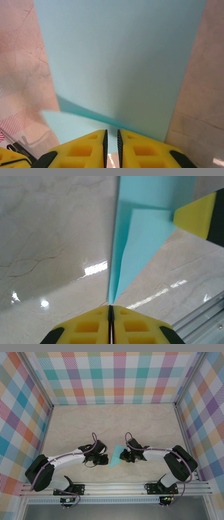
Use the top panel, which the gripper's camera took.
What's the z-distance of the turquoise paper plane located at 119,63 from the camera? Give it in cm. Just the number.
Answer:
7.5
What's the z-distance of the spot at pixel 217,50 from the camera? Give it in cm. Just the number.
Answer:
4.8
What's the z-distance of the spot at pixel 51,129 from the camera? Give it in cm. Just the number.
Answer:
18.4
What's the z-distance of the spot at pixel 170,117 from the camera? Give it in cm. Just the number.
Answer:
6.9
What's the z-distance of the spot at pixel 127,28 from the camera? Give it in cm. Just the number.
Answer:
6.5
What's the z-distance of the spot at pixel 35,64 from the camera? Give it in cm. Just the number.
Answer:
13.8
